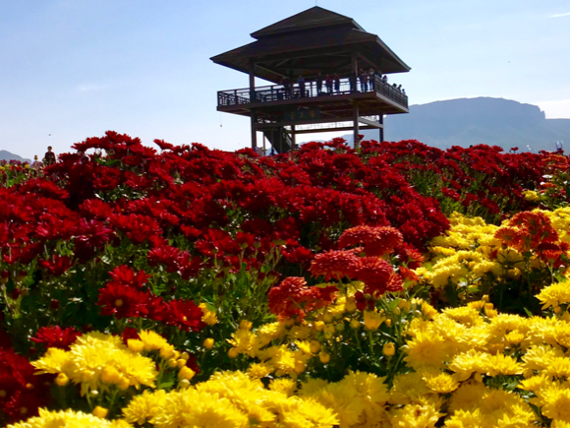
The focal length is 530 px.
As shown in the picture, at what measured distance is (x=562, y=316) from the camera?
7.71ft

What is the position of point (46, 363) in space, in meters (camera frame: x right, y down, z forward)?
(-0.66, 0.41, 1.46)

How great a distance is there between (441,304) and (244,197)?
1.40 m

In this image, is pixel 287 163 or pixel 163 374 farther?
pixel 287 163

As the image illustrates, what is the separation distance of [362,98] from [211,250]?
16303 mm

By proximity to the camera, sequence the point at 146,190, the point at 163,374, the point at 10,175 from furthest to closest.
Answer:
the point at 10,175, the point at 146,190, the point at 163,374

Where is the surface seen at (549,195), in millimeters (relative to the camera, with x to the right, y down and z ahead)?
(3321, -235, 6726)

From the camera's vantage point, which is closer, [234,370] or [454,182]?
[234,370]

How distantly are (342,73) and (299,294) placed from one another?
2075 cm

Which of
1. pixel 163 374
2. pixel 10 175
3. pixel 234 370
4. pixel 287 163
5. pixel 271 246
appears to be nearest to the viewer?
pixel 163 374

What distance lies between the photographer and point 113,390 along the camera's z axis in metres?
1.53

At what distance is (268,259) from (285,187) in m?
1.21

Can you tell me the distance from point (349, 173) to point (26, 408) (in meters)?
4.12

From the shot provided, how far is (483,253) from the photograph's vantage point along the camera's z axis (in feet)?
11.4

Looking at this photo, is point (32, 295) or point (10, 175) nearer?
point (32, 295)

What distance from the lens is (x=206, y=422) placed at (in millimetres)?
1364

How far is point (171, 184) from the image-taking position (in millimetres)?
3818

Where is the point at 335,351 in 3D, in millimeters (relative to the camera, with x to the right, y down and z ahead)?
(206, 561, 2170)

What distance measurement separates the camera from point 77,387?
1699mm

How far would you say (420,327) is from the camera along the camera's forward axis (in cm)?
209

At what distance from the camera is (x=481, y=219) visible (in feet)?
17.0

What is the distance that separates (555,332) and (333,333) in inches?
33.3

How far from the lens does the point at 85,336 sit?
1.65 metres
